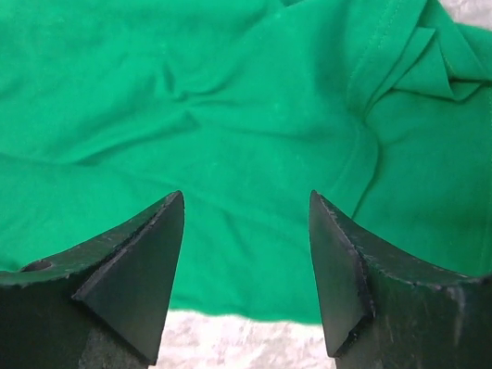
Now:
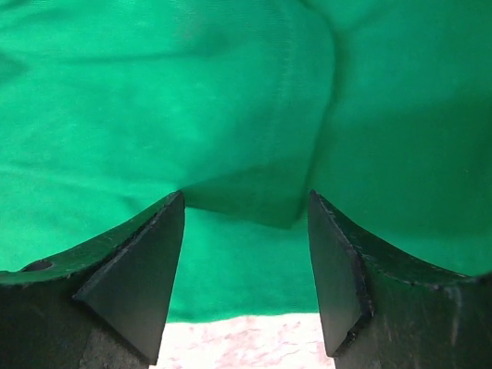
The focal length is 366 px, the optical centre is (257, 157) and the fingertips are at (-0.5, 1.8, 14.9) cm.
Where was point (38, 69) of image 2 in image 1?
[207, 129]
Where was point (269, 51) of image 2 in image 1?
[342, 146]
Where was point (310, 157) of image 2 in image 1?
[353, 214]
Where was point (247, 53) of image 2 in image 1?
[330, 144]
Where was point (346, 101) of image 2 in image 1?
[379, 185]
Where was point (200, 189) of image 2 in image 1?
[280, 219]
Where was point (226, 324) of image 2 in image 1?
[269, 328]
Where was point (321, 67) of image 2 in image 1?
[370, 160]
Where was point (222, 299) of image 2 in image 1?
[273, 304]
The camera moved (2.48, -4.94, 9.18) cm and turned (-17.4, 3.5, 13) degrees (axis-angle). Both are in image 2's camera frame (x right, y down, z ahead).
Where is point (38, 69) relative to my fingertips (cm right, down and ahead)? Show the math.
Same point in image 1: (207, 129)
Lens distortion: small
Corrected for the turn = (207, 129) rotated by (17.4, -3.5, -13) degrees = (161, 27)
Shift in x = 161 - 38 = 123 px
Pixels from centre = 161 - 257 = -96 px
Depth = (focal length · move right - pixels from centre · move ahead) / shift = (366 · 2.48 - (-96) · 9.18) / 123 = (907.68 - (-881.28)) / 123 = 1788.96 / 123 = 14.5 cm
Right of the camera ≈ -8.8 cm
Down from the camera ≈ -3.6 cm
Offset = (right, down, depth) - fingertips = (-8.8, -3.6, 14.5) - (-0.5, 1.8, 14.9) = (-8.3, -5.4, -0.4) cm
Between the fingers? no
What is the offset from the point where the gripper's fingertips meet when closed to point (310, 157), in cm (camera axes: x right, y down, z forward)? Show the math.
Same point in image 1: (353, 214)
Lens distortion: small
Corrected for the turn = (353, 214) rotated by (17.4, -3.5, -13) degrees = (328, 82)
Shift in y = 82 - 157 = -75 px
Pixels from centre = 82 - 157 = -75 px
Depth = (focal length · move down - pixels from centre · move ahead) / shift = (366 · (-4.94) - (-75) · 9.18) / (-75) = (-1808.04 - (-688.5)) / (-75) = -1119.54 / (-75) = 14.9 cm
Right of the camera = (x - centre x) · depth / focal length = (310 - 257) · 14.9 / 366 = 2.2 cm
Down from the camera = (y - centre y) · depth / focal length = (157 - 157) · 14.9 / 366 = 0.0 cm
Offset = (right, down, depth) - fingertips = (2.2, 0.0, 14.9) - (-0.5, 1.8, 14.9) = (2.7, -1.8, 0.0) cm
Between the fingers? maybe
